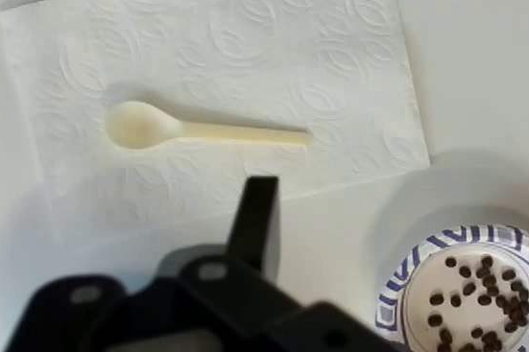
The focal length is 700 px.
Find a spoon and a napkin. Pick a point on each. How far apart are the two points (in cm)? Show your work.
Spoon: at (142, 126), depth ≈ 51.9 cm
Napkin: at (253, 39), depth ≈ 51.4 cm
Difference in the image plane ≈ 10.4 cm
Depth difference = 51.9 - 51.4 = 0.5 cm
Total distance = √(difference in the image plane² + depth difference²) = √(10.4² + 0.5²) = 10.4 cm
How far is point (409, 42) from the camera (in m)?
0.516
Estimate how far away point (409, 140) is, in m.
0.526
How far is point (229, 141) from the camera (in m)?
0.524
